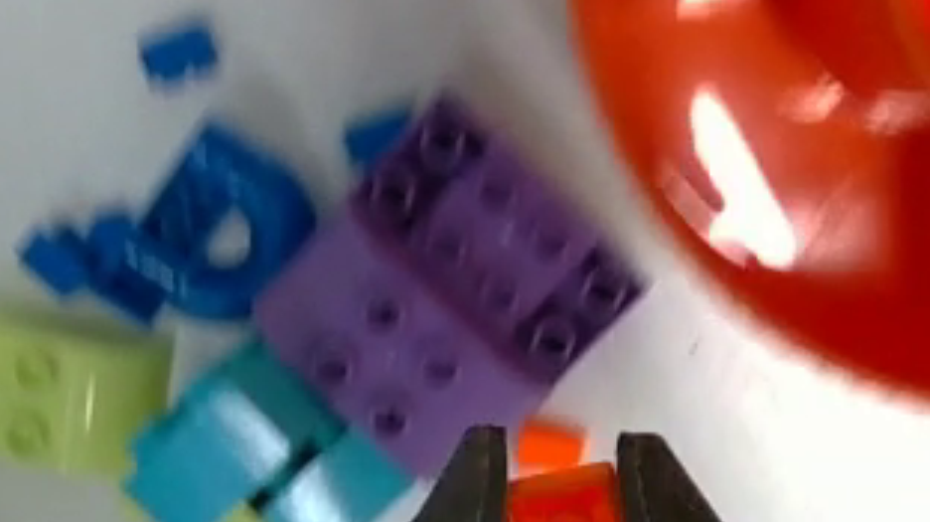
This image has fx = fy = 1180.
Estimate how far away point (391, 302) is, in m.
0.24
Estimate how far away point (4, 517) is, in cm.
29.1
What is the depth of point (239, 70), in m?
0.27
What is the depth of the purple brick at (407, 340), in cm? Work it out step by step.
Physical size ≈ 3.1 cm
Opposite edges: (344, 414), (442, 301)
Apparent size = √((442 - 344)² + (414 - 301)²) = 150 px
Distance from the camera = focal length × physical size / apparent size = 1180 × 3.1 / 150 = 24.4 cm
